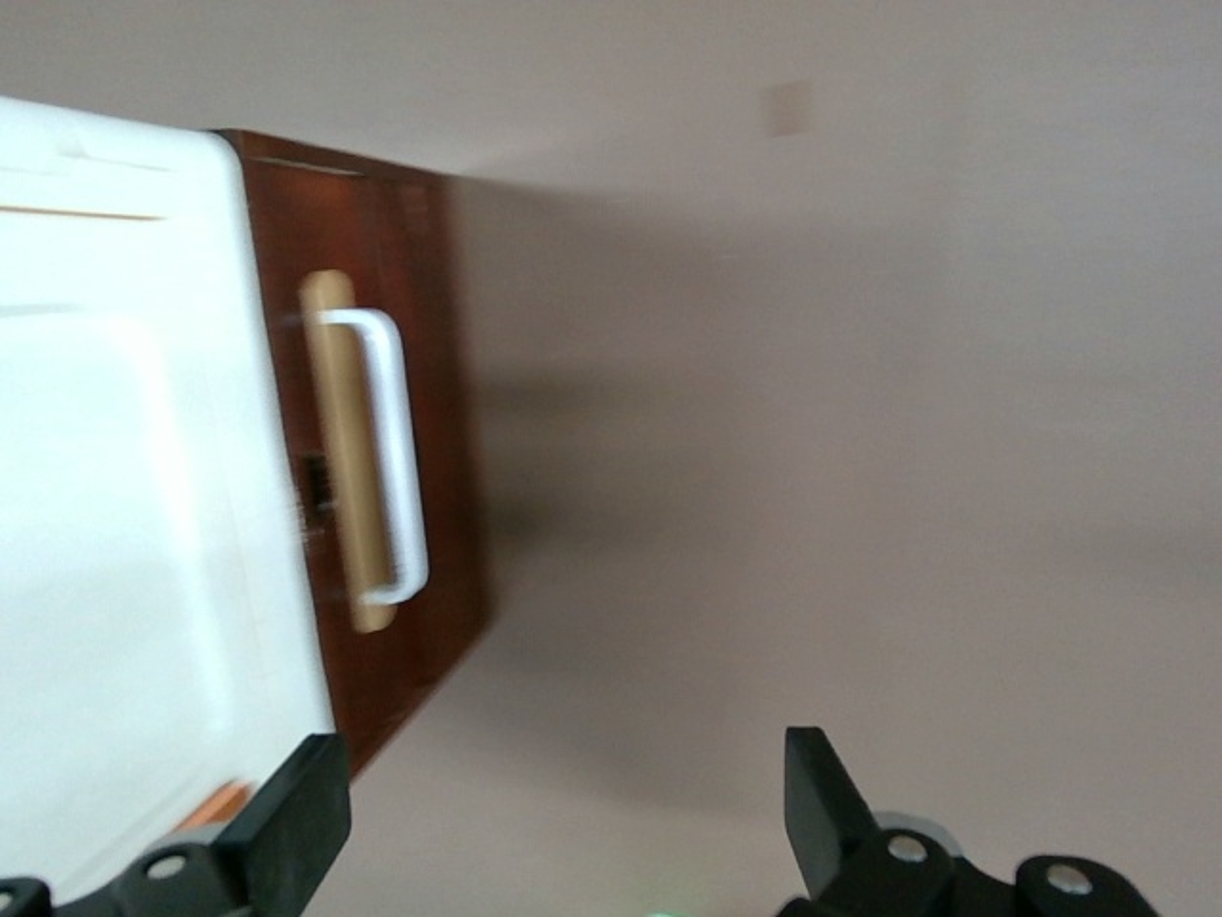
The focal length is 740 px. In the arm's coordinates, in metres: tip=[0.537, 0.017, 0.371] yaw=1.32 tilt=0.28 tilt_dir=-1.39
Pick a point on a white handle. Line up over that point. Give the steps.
White handle: at (375, 329)
Spot straight below the gripper: (731, 397)
Error right in the picture: about -0.172 m
Error up in the picture: about 0.060 m
Picture right, in the arm's axes = (cos(yaw), sin(yaw)) = (cos(1.32), sin(1.32)) = (0.248, 0.969)
Picture up, in the arm's axes = (-sin(yaw), cos(yaw)) = (-0.969, 0.248)
Move = error right * picture right + error up * picture up = -0.172 * (0.248, 0.969) + 0.060 * (-0.969, 0.248) = (-0.101, -0.152) m
New position = tip + move = (0.537, 0.017) + (-0.101, -0.152) = (0.436, -0.135) m
Distance to move = sqrt((-0.101)^2 + (-0.152)^2) = 0.182 m
Already lined up (within 0.02 m)? 0.182 >= 0.02, so no
